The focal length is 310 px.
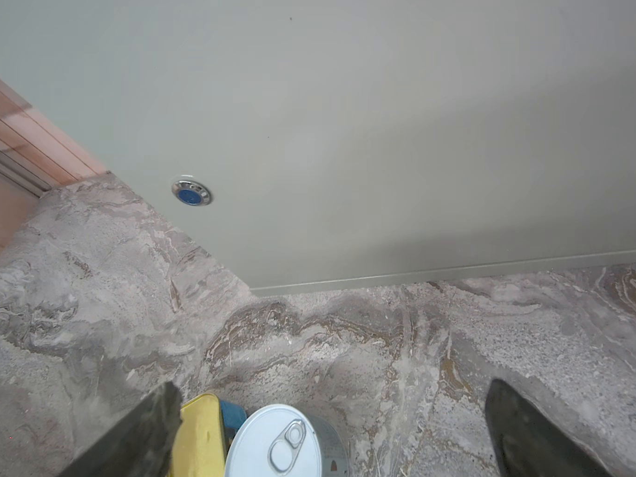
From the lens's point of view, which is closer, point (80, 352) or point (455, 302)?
point (455, 302)

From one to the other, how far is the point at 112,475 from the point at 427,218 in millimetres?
210

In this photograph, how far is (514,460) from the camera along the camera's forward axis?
0.274 feet

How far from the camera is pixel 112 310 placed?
18.05 inches

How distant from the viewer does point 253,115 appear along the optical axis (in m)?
0.17

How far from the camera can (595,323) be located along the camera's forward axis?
0.24 metres

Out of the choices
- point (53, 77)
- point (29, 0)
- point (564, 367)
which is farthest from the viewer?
point (564, 367)

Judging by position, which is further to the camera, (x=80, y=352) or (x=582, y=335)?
(x=80, y=352)

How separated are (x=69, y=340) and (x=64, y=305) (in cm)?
7.3

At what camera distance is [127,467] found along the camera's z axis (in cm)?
7.4

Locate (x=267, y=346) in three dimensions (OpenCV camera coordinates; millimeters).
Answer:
(-53, 107, 341)

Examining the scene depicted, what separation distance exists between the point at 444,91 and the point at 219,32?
0.347ft

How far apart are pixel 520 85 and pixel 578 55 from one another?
0.074 ft

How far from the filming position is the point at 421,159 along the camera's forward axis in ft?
0.60

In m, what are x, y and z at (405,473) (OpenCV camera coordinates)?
(0.068, 0.167, 0.245)

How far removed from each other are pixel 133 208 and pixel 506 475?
0.63 metres

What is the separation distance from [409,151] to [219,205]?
14.2cm

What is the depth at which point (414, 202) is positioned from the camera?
214mm

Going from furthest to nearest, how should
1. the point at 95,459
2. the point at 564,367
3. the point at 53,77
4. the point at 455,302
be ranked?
the point at 455,302, the point at 564,367, the point at 53,77, the point at 95,459

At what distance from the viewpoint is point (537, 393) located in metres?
0.24

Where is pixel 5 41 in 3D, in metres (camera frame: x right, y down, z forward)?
(-0.143, -0.086, 0.144)

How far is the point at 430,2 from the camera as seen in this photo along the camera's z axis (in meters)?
0.12

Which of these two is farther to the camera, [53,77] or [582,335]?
[582,335]
